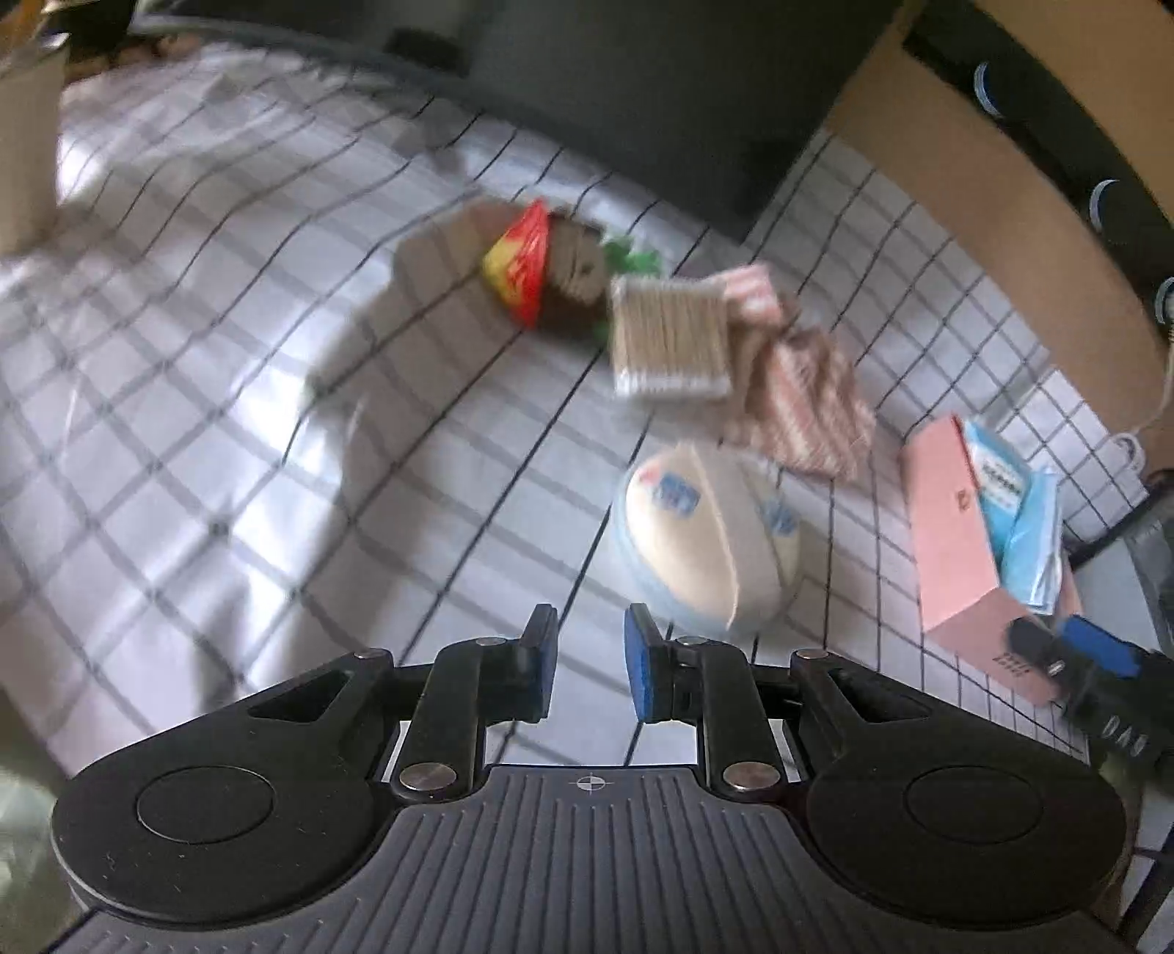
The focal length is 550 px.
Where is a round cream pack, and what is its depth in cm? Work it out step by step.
Pixel: (706, 538)
Opposite edges: (648, 460), (767, 622)
Apparent size = √((767 - 648)² + (622 - 460)²) = 201 px
True size ≈ 9.2 cm
Depth = focal length × true size / apparent size = 550 × 9.2 / 201 = 25.2 cm
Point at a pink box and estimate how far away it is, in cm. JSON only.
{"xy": [968, 614], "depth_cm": 29.4}
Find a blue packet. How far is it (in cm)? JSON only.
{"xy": [1000, 472], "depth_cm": 34.6}
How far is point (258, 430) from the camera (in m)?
0.198
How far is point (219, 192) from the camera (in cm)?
23.6
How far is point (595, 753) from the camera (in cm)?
19.5
